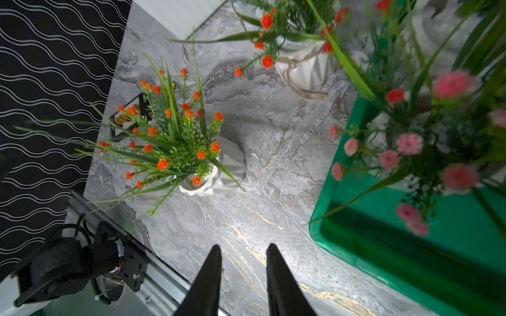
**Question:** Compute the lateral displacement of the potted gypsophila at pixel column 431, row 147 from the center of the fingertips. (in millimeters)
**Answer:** 110 mm right

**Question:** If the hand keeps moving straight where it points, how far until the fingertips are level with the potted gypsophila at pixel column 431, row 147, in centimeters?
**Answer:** Approximately 3.4 cm

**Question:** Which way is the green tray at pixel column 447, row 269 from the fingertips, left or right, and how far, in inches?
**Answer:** 8.3 in right

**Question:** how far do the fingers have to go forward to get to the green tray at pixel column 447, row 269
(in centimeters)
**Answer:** Approximately 5.6 cm

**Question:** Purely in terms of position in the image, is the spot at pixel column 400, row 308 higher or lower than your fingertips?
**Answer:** Lower

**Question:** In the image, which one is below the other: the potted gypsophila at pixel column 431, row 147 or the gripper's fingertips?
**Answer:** The gripper's fingertips

